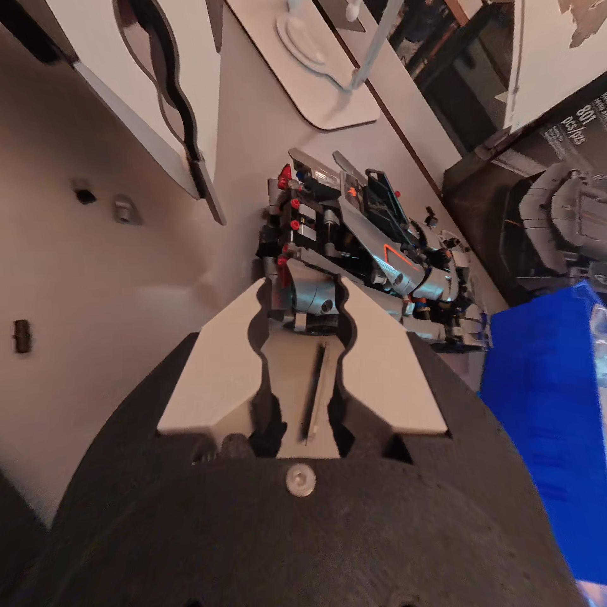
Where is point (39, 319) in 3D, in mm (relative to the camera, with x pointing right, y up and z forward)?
(-138, -9, 133)

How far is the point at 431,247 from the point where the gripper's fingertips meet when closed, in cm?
12.2

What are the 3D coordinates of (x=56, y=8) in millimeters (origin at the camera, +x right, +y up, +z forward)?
(-86, 102, 88)

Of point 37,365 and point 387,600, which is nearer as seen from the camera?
point 387,600

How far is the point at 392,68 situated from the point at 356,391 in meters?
0.601

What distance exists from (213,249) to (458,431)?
0.600 feet

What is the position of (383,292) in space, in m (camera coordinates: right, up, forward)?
(0.059, 0.008, 0.187)

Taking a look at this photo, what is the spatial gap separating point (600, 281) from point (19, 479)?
55.8 cm

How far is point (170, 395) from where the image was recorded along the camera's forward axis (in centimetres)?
7.0

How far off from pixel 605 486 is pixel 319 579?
26.1 cm

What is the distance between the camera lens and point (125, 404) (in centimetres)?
6.7

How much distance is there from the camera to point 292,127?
275 millimetres

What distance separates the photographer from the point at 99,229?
0.521 ft

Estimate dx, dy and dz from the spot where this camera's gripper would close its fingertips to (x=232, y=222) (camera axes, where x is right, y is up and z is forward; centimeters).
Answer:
(-5.8, 5.1, 5.4)

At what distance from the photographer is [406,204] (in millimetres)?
345

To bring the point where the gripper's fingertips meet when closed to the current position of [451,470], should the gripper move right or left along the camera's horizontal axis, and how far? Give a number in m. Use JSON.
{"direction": "right", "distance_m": 0.031}

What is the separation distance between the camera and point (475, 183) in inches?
14.36

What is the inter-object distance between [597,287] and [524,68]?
0.294 metres

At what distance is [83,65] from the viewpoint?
0.319 feet

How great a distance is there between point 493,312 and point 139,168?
46.0 centimetres

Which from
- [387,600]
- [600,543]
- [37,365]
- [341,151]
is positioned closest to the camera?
[387,600]

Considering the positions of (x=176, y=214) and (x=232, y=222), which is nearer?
(x=176, y=214)

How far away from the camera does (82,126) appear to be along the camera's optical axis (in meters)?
0.171

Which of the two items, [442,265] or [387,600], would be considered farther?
[442,265]

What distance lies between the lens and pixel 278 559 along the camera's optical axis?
0.131 feet

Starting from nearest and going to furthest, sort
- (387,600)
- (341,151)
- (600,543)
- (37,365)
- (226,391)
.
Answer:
1. (387,600)
2. (226,391)
3. (37,365)
4. (600,543)
5. (341,151)

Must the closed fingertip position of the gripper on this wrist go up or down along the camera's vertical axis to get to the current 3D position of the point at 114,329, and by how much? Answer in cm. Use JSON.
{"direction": "down", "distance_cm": 3.0}
